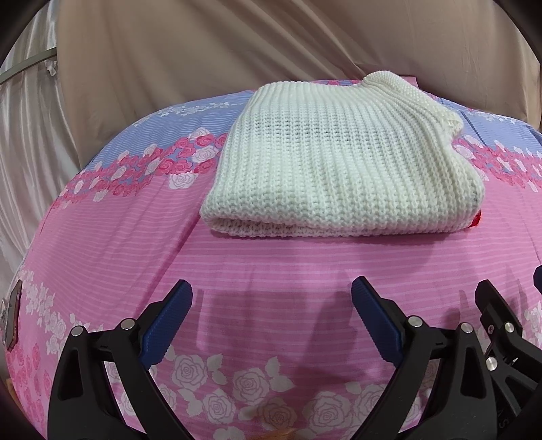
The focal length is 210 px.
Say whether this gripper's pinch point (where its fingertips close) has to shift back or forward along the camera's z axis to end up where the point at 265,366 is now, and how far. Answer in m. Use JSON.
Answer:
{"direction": "back", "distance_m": 0.027}

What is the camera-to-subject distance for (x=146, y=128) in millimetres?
373

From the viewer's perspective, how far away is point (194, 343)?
0.380 feet

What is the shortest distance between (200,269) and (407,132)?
20.7 centimetres

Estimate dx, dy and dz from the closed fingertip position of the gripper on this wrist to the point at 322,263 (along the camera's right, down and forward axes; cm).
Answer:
(3.8, -0.5, 1.4)

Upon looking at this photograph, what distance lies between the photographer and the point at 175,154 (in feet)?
0.899

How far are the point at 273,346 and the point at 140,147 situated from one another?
38.6cm

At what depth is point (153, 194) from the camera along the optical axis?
0.221 meters

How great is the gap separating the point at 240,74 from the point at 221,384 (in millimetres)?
578

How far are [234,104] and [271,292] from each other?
0.385 meters

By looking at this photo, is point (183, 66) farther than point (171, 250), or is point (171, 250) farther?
point (183, 66)

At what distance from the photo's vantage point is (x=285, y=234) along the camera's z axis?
15.8cm

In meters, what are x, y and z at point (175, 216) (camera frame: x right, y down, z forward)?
(-0.092, -0.005, 0.189)

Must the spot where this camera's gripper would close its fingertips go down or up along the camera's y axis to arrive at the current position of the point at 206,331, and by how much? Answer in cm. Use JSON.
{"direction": "down", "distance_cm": 3.8}

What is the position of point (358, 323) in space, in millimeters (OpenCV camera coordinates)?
(56, 64, 112)

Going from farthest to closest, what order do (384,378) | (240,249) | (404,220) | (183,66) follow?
(183,66) > (240,249) > (404,220) > (384,378)

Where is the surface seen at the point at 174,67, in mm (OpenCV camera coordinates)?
(-245, -396, 383)

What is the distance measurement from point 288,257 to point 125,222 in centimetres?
18.3

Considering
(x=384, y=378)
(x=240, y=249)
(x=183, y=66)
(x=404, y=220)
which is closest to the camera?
(x=384, y=378)

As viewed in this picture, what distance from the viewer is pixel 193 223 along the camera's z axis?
182 millimetres

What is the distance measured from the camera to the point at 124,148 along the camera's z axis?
1.091ft

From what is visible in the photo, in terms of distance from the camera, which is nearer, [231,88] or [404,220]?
[404,220]

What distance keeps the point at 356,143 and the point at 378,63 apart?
0.407 meters

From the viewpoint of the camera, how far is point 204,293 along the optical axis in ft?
0.455

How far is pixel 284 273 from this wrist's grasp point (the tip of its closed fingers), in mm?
17

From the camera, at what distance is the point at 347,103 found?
179 millimetres

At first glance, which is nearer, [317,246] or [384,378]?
[384,378]
